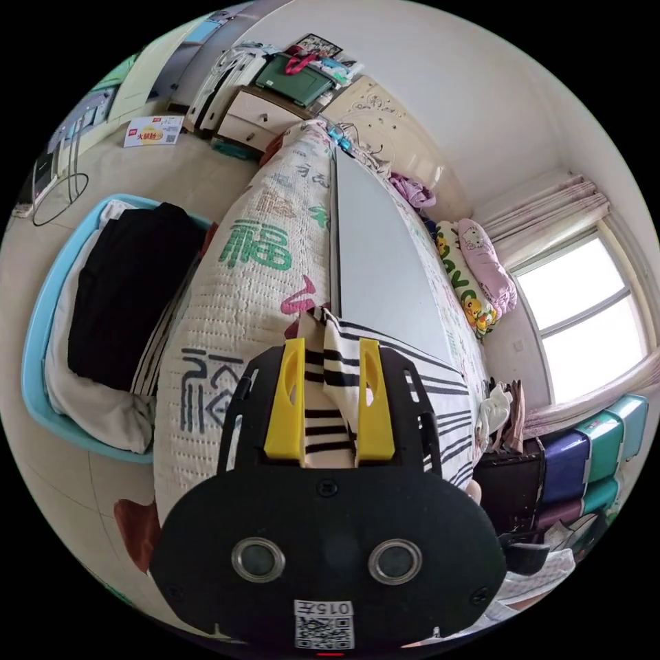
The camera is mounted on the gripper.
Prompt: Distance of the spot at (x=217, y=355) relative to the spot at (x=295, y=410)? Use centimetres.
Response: Between the spot at (x=295, y=410) and the spot at (x=217, y=355), the distance is 13.9 centimetres.

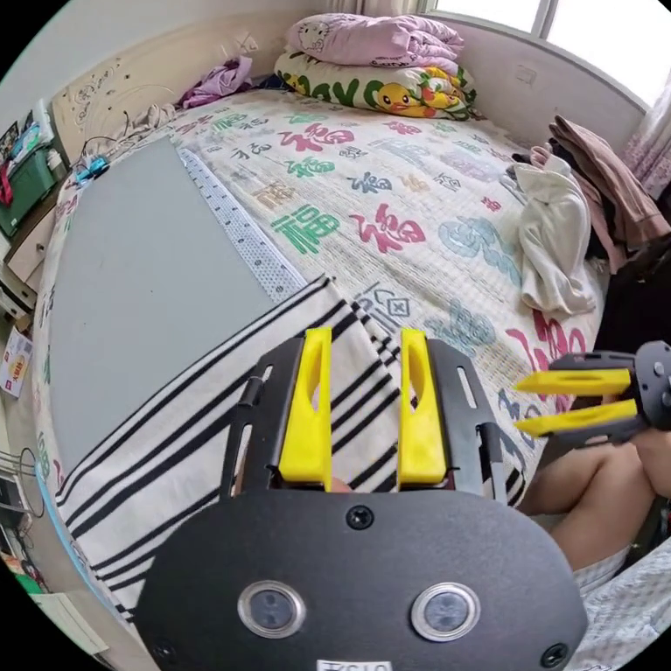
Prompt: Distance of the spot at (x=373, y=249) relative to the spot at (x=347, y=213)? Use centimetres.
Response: Between the spot at (x=347, y=213) and the spot at (x=373, y=249), the distance is 11.3 centimetres.

